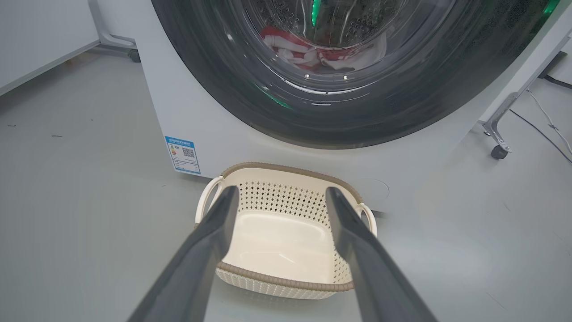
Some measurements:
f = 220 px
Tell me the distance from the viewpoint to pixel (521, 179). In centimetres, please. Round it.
85 cm.

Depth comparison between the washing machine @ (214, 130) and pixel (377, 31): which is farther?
The washing machine @ (214, 130).

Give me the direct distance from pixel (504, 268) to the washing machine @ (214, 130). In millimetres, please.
807 mm.

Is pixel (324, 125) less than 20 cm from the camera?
No.

